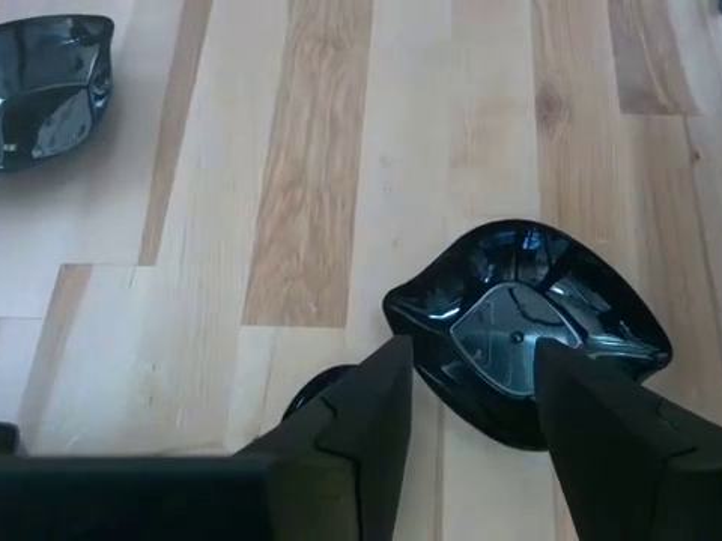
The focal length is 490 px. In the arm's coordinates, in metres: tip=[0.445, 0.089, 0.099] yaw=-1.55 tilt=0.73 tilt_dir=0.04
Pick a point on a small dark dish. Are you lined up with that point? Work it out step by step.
Small dark dish: at (27, 66)
Spot straight below the gripper: (463, 395)
Offset right in the image ~ -0.211 m
Offset up in the image ~ 0.159 m
Image right, in the arm's axes = (cos(yaw), sin(yaw)) = (cos(-1.55), sin(-1.55)) = (0.021, -1.000)
Image up, in the arm's axes = (-sin(yaw), cos(yaw)) = (1.000, 0.021)
Move = offset right * image right + offset up * image up = -0.211 * (0.021, -1.000) + 0.159 * (1.000, 0.021) = (0.155, 0.214) m
New position = tip + move = (0.445, 0.089) + (0.155, 0.214) = (0.600, 0.303) m
Distance to move = sqrt(0.155**2 + 0.214**2) = 0.264 m
Lined up (within 0.02 m)? 0.264 >= 0.02, so no
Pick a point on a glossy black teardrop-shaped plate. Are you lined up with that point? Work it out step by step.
Glossy black teardrop-shaped plate: at (515, 287)
Spot straight below the gripper: (463, 395)
Offset right in the image ~ 0.021 m
Offset up in the image ~ 0.041 m
Image right, in the arm's axes = (cos(yaw), sin(yaw)) = (cos(-1.55), sin(-1.55)) = (0.021, -1.000)
Image up, in the arm's axes = (-sin(yaw), cos(yaw)) = (1.000, 0.021)
Move = offset right * image right + offset up * image up = 0.021 * (0.021, -1.000) + 0.041 * (1.000, 0.021) = (0.041, -0.020) m
New position = tip + move = (0.445, 0.089) + (0.041, -0.020) = (0.486, 0.069) m
Distance to move = sqrt(0.041**2 + (-0.020)**2) = 0.046 m
Lined up (within 0.02 m)? 0.046 >= 0.02, so no
